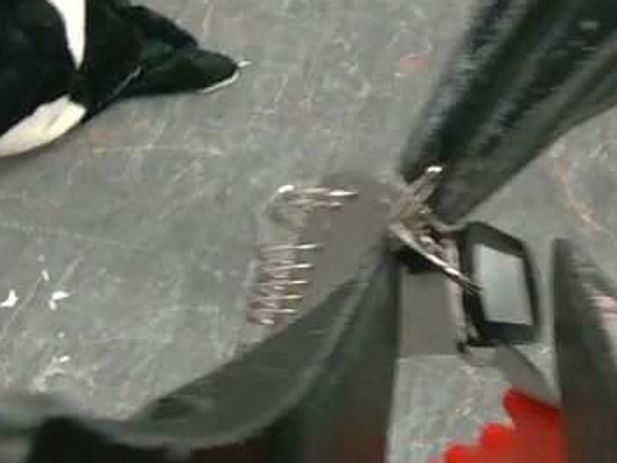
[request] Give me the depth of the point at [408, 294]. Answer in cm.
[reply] 12.9
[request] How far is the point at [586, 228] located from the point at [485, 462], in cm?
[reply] 42.8
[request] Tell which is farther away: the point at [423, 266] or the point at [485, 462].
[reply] point at [485, 462]
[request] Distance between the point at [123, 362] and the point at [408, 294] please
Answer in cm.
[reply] 35.8
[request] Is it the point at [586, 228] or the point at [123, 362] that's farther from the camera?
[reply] point at [586, 228]
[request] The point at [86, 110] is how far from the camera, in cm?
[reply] 55.3
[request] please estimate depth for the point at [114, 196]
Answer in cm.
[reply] 53.3
